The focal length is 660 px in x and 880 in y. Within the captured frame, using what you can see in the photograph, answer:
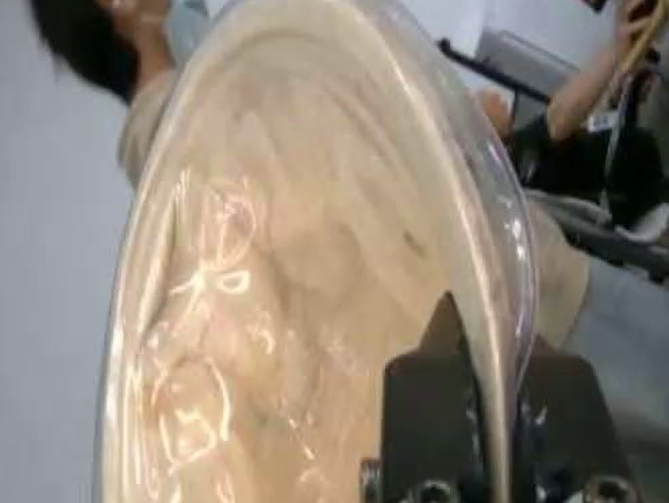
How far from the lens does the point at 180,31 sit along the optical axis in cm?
111.1

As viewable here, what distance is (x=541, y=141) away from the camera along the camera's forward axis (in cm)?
183.9

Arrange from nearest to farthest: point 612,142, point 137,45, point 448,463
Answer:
point 448,463 < point 137,45 < point 612,142

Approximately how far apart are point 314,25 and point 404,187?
1.45 inches

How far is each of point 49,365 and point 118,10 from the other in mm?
2093

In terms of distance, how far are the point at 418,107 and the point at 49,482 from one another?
2.93 meters

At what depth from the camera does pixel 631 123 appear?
1.88 m

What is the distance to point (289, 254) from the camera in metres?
0.20

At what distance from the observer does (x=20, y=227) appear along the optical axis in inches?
118.79

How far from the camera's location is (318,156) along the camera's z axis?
0.614 ft

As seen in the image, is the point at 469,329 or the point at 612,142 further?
the point at 612,142

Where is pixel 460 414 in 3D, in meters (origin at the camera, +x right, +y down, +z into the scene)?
(0.022, 0.021, 0.111)

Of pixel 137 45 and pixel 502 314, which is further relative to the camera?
pixel 137 45

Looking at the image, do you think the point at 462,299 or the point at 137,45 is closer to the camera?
the point at 462,299

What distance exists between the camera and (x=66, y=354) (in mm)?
2857

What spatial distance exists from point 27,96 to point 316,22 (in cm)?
331.9

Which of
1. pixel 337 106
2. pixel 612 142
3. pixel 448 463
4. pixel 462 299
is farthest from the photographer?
pixel 612 142

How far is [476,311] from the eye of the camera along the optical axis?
0.407 feet

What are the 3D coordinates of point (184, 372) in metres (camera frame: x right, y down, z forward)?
(-0.048, 0.030, 0.220)

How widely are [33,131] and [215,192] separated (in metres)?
3.19

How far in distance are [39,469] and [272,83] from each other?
9.514ft

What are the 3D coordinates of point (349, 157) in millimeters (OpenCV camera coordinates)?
(5, -18, 179)

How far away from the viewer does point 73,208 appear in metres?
3.01
